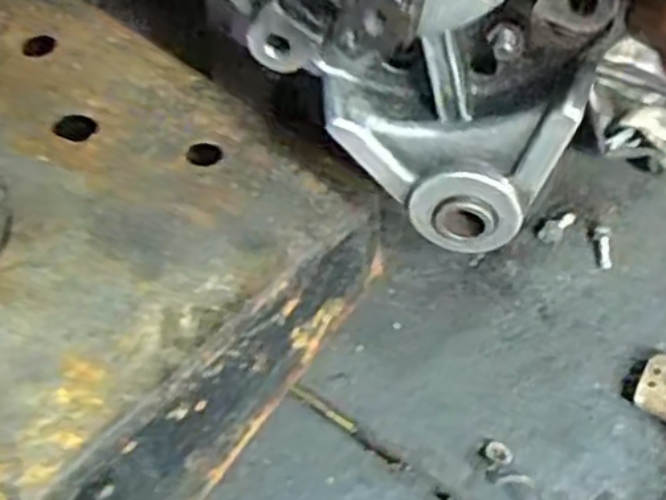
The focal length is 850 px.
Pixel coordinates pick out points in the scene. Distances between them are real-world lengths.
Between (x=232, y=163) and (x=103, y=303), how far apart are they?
0.218 feet

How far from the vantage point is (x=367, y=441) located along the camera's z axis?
1.073ft

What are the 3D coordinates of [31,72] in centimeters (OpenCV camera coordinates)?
(-10.1, -6.0, 30.3)

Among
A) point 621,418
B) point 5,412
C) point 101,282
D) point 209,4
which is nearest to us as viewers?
point 5,412

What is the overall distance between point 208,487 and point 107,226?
0.362 ft

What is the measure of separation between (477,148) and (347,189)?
88 mm

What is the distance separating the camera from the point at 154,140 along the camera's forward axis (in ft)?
0.952

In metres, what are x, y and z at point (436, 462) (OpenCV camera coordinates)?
(0.040, 0.081, 0.322)

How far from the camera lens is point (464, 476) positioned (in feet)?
1.034

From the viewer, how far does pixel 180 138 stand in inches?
11.45

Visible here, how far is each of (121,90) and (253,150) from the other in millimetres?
52

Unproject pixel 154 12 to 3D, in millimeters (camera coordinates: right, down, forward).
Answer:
(-77, -104, 386)

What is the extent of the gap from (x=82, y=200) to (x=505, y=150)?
134mm

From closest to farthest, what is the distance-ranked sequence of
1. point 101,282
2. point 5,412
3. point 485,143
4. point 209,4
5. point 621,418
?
point 485,143
point 5,412
point 101,282
point 621,418
point 209,4

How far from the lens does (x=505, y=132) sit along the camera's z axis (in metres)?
0.198

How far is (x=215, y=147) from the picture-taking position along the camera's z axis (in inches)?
11.40

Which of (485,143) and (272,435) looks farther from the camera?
(272,435)

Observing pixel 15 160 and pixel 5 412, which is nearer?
pixel 5 412

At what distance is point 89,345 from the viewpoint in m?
0.238

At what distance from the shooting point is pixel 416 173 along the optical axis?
212 mm

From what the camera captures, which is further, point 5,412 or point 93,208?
point 93,208

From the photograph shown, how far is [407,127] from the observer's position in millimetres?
206
